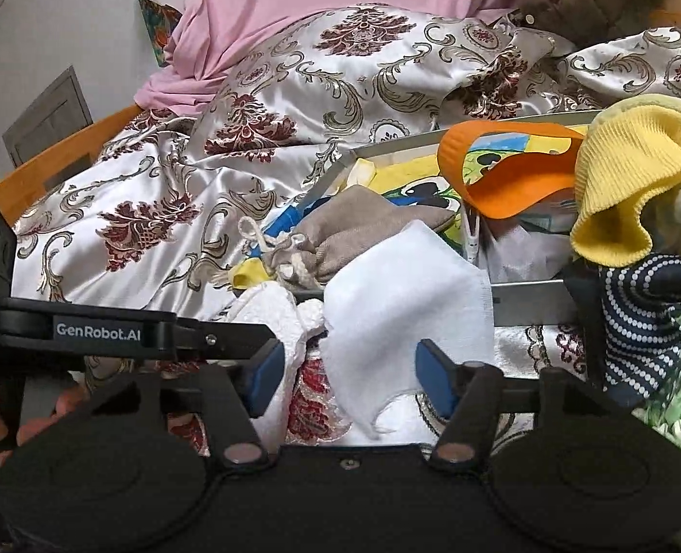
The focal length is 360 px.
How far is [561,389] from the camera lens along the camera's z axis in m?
0.073

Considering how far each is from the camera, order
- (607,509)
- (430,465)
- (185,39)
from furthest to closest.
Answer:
(185,39)
(430,465)
(607,509)

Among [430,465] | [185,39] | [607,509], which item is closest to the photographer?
[607,509]

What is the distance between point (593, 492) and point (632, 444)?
0.055ft

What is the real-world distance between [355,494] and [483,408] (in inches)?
1.47

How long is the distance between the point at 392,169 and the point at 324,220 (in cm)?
14.0

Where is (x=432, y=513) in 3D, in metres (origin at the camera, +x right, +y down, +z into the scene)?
(0.012, 0.034, 0.041)

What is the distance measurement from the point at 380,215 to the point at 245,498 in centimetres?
27.3

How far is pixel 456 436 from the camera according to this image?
0.198ft

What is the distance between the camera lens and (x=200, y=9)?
2.193 ft

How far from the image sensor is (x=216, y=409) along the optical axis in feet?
0.235

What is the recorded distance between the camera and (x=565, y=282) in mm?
172

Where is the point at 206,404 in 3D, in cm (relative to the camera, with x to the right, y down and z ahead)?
(-3.1, 2.9, 7.4)

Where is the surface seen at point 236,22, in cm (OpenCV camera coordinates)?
(-25.9, -61.1, 68.3)

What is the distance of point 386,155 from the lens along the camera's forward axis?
423 mm

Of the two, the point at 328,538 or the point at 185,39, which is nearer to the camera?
the point at 328,538

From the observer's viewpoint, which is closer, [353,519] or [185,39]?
[353,519]

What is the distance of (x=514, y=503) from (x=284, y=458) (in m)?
0.038

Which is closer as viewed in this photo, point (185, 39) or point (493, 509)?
point (493, 509)

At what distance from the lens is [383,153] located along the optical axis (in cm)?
42.5

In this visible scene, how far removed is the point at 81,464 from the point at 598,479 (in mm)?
86

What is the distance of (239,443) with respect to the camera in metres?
0.059

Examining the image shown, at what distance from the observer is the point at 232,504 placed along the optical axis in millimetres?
43
